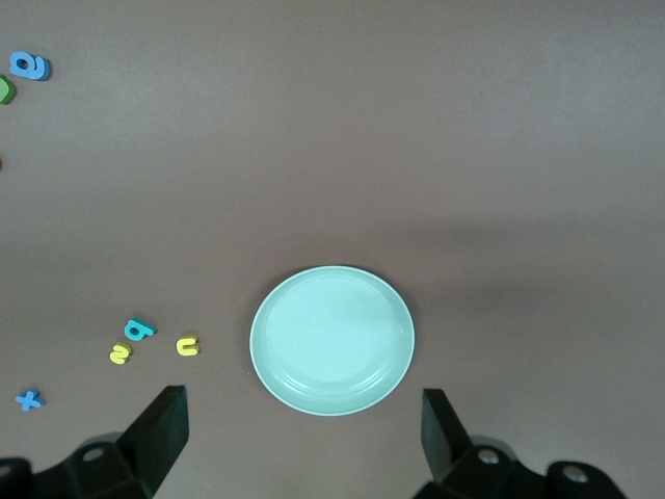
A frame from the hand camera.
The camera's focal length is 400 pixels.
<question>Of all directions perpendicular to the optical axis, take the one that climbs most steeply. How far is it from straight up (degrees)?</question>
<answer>75</answer>
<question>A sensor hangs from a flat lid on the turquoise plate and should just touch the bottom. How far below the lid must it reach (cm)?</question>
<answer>2.1</answer>
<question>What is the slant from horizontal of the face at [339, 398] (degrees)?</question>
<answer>31</answer>
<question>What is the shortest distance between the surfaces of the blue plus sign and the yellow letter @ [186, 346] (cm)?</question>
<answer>18.6</answer>
